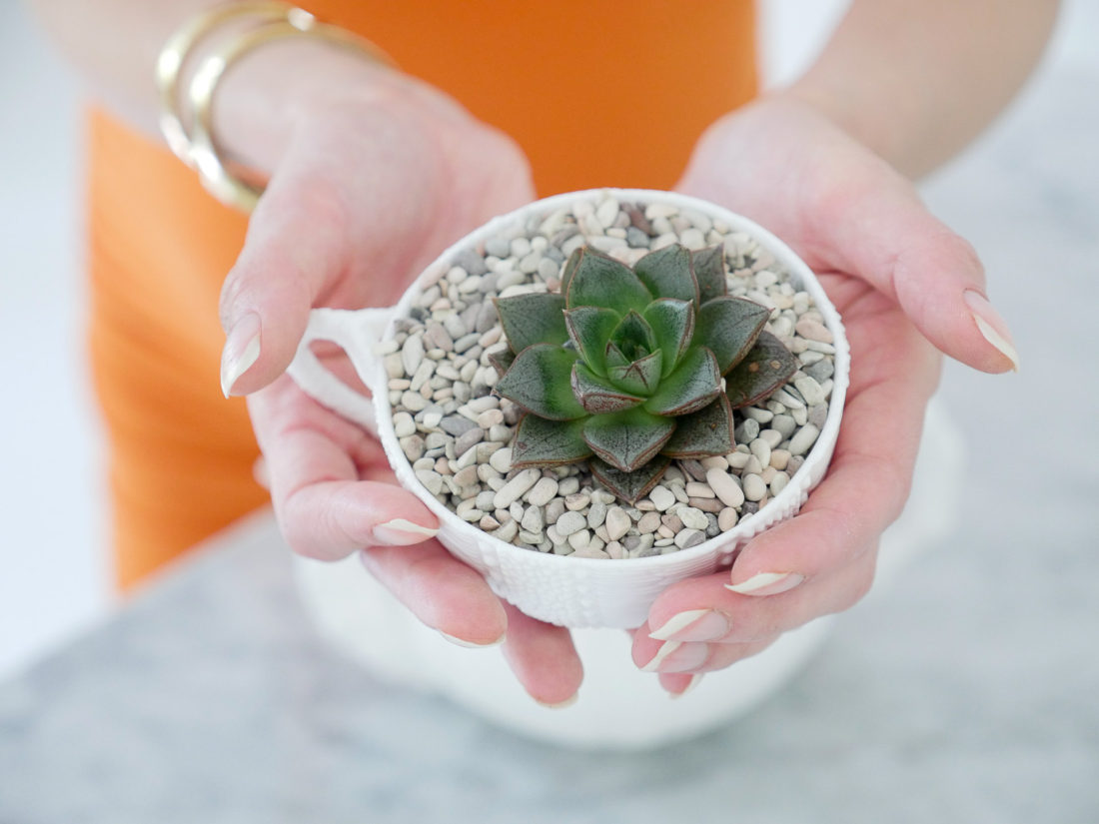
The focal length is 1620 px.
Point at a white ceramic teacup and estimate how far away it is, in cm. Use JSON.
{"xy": [552, 571], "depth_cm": 32.9}
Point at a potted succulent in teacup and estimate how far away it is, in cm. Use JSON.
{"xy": [599, 397], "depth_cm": 33.1}
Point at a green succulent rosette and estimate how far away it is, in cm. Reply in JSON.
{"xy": [634, 365], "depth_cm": 33.1}
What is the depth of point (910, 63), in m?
0.46
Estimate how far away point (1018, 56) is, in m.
0.48
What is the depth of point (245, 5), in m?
0.47
